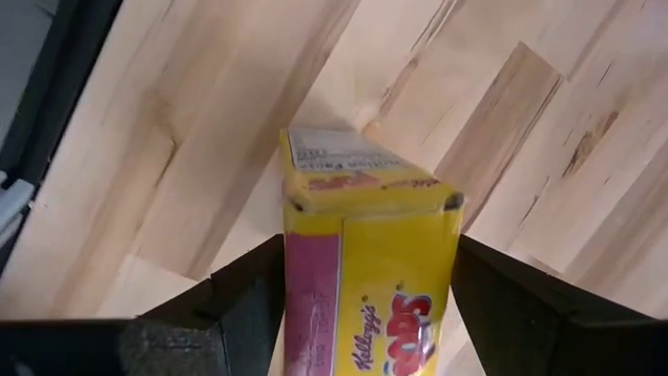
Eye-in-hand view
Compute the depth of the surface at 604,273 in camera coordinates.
25.0 cm

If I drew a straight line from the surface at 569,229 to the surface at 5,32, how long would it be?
34.0 cm

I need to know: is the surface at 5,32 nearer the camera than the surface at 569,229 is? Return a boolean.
true

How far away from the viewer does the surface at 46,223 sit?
18.5 cm

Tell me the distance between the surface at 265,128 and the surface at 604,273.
26.7 cm

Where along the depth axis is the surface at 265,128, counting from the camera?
18.7 cm

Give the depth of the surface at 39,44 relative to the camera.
16.2 cm

